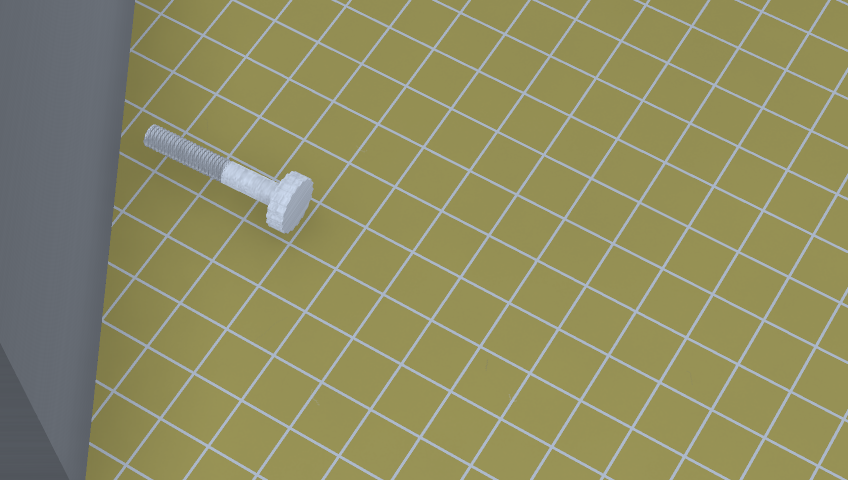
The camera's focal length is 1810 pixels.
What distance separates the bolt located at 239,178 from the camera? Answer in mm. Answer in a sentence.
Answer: From where the picture was taken, the bolt located at 239,178 is about 570 mm away.
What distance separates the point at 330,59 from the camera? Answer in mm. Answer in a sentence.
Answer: From where the picture was taken, the point at 330,59 is about 608 mm away.
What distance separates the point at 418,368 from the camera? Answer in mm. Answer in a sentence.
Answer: From where the picture was taken, the point at 418,368 is about 551 mm away.
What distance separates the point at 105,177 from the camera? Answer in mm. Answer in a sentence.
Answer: From where the picture was taken, the point at 105,177 is about 568 mm away.
